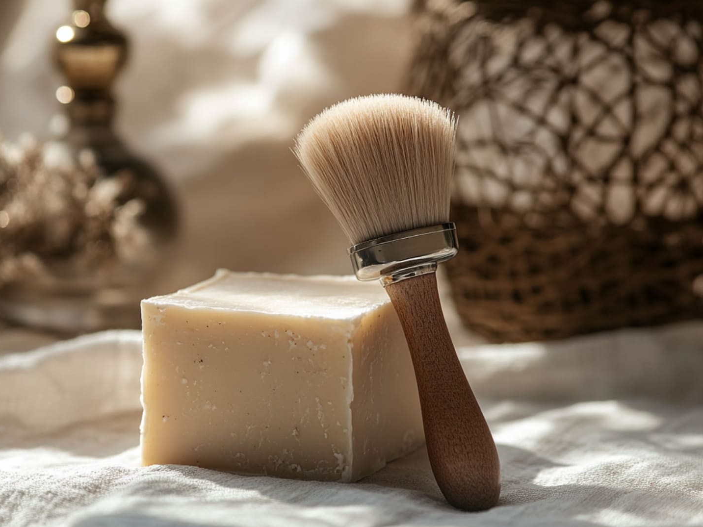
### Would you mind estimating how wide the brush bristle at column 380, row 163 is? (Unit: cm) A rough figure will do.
about 5 cm

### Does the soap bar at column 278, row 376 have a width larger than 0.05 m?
yes

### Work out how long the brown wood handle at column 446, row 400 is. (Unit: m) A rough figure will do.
about 0.08 m

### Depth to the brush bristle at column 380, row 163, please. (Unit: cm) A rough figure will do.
about 50 cm

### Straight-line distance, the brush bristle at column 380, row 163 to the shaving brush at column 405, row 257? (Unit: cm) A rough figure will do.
about 3 cm

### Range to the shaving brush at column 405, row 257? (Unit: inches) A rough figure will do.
about 19 in

